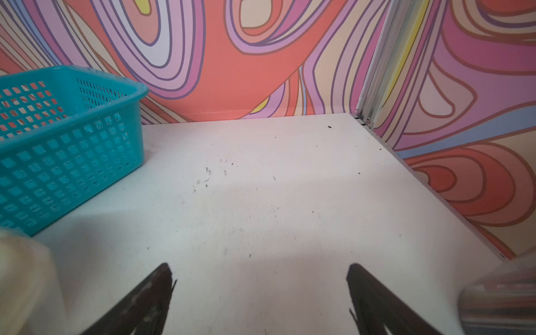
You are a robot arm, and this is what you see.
What translation of the gripper, in its own frame, lands the fingertips on the teal basket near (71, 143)? Report lengths in cm. Roughly is fine. Digits only. Use signs: + is right and up and forward. Answer: (-21, +2, +13)
